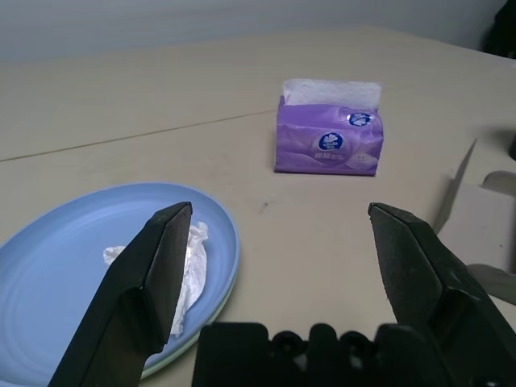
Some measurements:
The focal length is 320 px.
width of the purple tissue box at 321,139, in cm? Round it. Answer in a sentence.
The real-world width of the purple tissue box at 321,139 is close to 8 centimetres.
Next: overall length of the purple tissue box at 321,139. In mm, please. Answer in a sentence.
The estimate for the length of the purple tissue box at 321,139 is 111 millimetres.
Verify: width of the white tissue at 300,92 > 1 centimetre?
yes
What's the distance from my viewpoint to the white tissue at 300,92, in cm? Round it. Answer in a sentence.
The range from the camera to the white tissue at 300,92 is 36 centimetres.
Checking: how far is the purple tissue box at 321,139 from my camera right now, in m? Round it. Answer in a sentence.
The depth of the purple tissue box at 321,139 is 0.34 metres.
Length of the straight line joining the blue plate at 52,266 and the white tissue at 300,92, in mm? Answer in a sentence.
The white tissue at 300,92 lies at a distance from the blue plate at 52,266 of about 297 millimetres.
